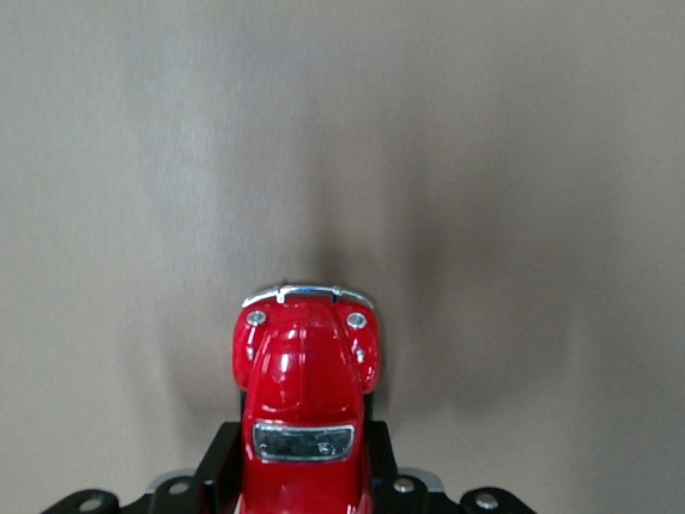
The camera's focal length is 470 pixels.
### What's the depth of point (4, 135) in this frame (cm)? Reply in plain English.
Looks like 13.9cm.

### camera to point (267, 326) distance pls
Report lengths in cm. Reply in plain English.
It's 13.4cm away.

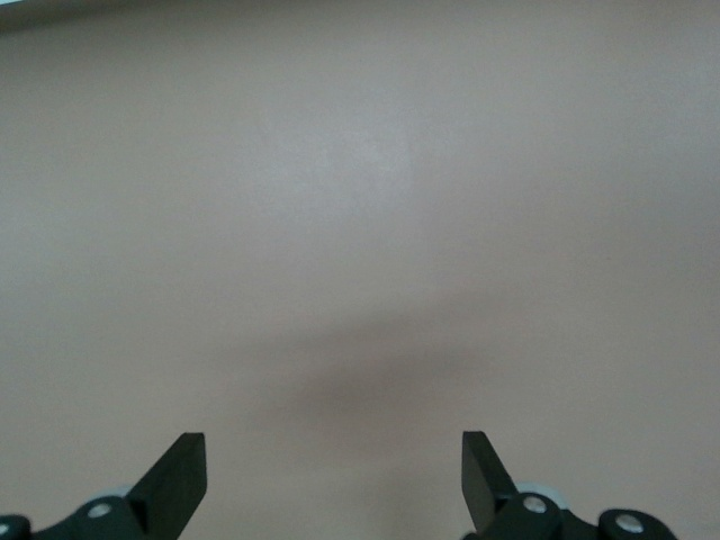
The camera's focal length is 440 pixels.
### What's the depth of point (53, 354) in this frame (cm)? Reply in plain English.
Looks like 61.8cm.

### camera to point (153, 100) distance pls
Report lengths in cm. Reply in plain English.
It's 57.6cm away.

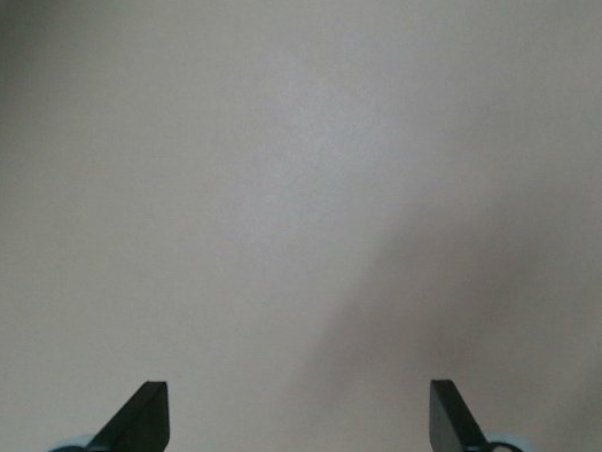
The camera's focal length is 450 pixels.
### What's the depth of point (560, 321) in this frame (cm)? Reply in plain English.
Looks like 37.1cm.

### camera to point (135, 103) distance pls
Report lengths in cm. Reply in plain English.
It's 41.8cm away.

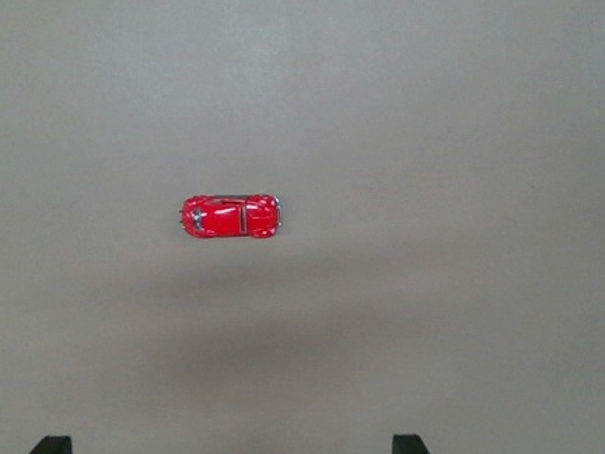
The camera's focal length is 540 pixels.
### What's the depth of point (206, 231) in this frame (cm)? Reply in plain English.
Looks like 59.0cm.

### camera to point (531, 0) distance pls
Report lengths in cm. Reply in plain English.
It's 59.1cm away.

